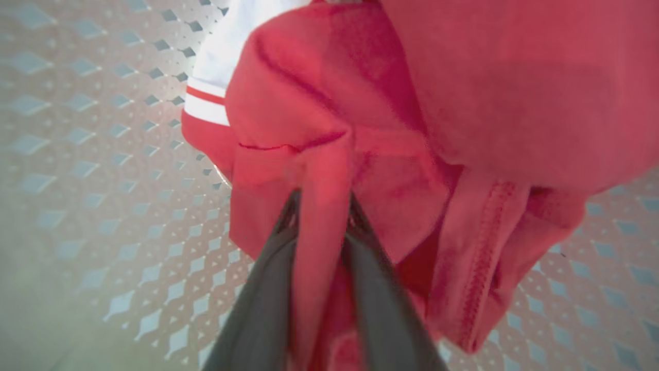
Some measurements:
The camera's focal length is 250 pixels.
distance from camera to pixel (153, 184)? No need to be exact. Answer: Around 12 cm.
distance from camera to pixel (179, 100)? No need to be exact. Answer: Around 14 cm.
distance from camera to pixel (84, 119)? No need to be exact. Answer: Around 9 cm.
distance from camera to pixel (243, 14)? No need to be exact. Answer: Around 14 cm.
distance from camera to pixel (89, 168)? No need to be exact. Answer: Around 10 cm.
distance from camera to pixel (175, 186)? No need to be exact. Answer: Around 13 cm.
